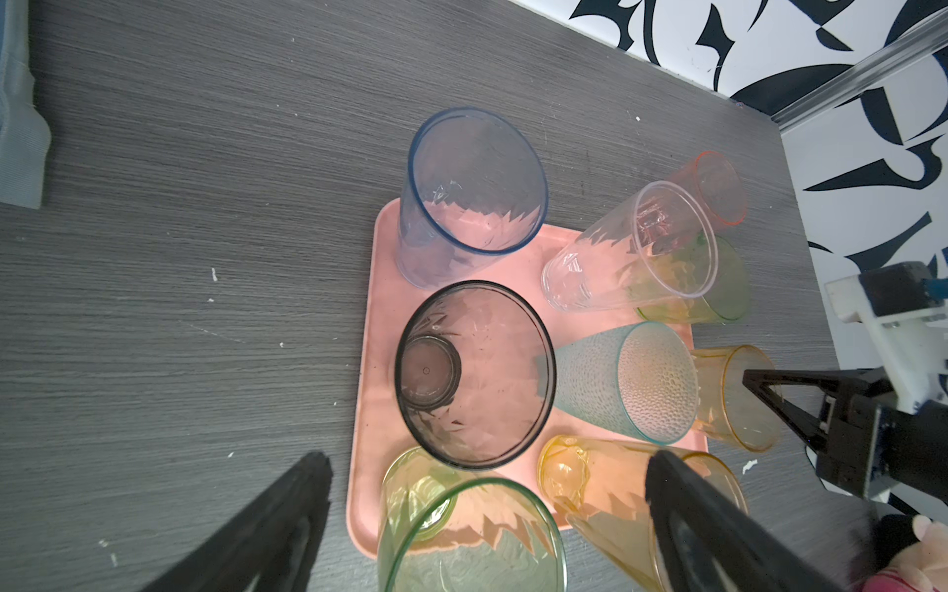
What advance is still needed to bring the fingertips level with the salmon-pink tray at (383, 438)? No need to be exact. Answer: 0.12 m
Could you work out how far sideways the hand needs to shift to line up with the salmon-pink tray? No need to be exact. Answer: left: 0.08 m
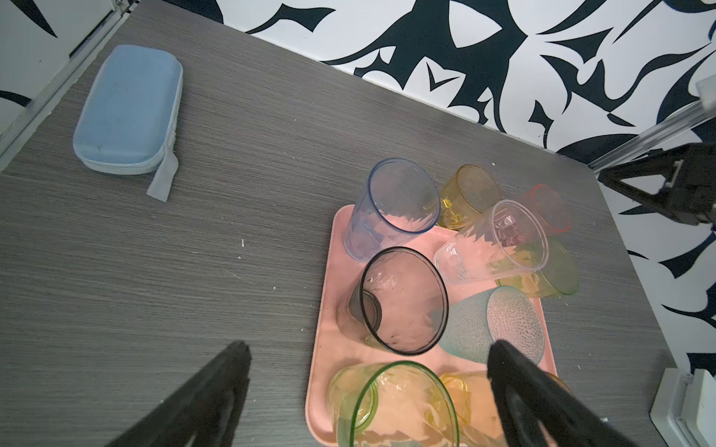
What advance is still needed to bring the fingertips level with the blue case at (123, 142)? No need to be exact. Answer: 0.23 m
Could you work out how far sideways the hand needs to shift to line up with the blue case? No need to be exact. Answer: left: 0.27 m
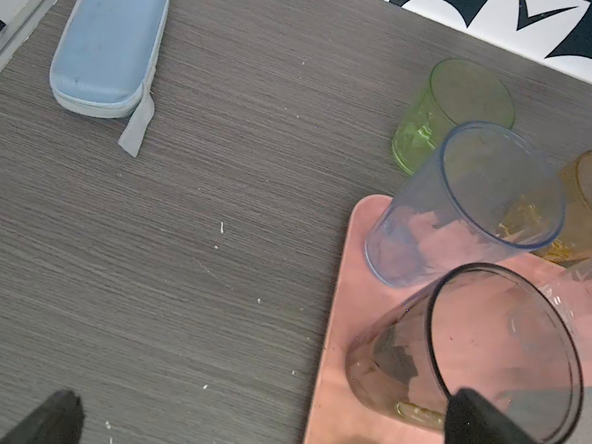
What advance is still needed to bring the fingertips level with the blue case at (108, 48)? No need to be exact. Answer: 0.31 m
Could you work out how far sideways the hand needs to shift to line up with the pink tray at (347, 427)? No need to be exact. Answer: right: 0.07 m
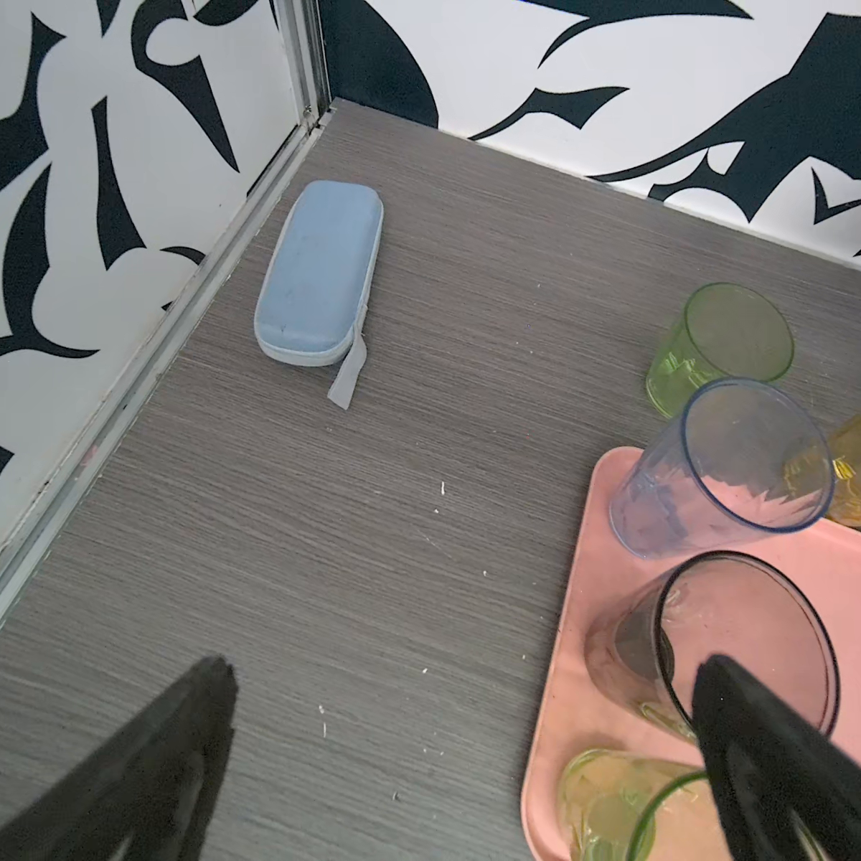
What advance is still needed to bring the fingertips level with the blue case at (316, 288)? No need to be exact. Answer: 0.34 m
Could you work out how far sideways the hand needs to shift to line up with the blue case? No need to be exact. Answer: left: 0.11 m
